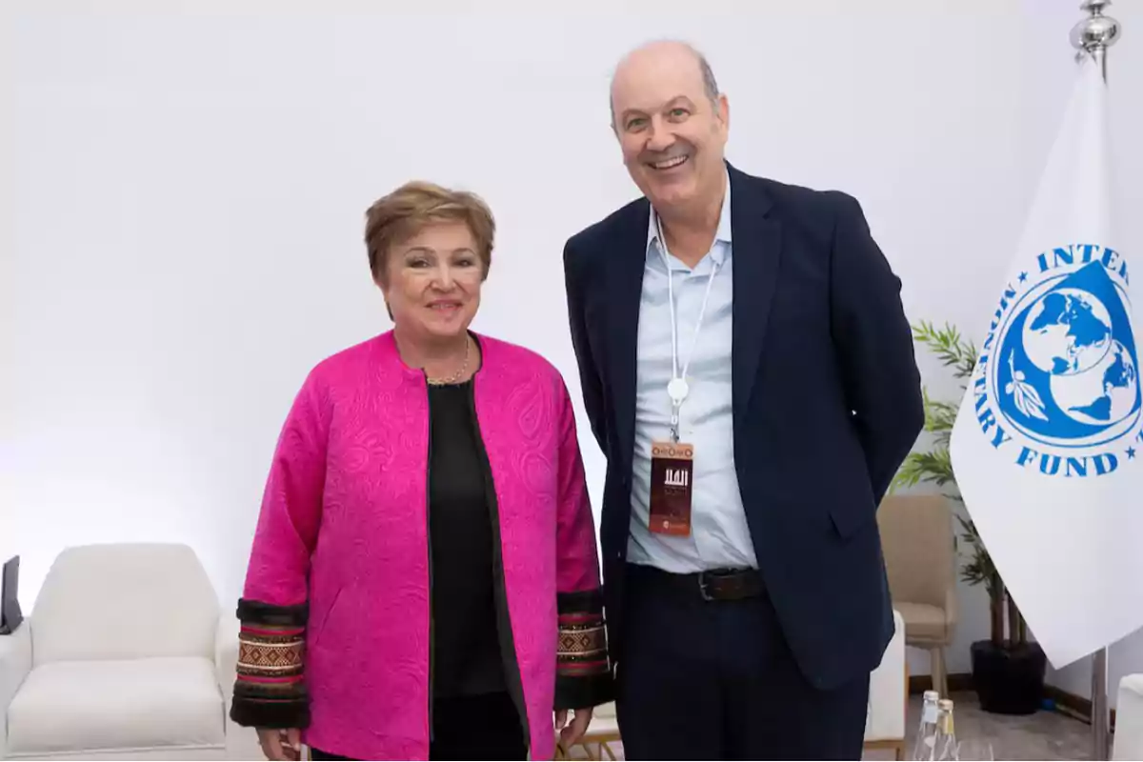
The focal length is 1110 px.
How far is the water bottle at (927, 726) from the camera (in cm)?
217.6
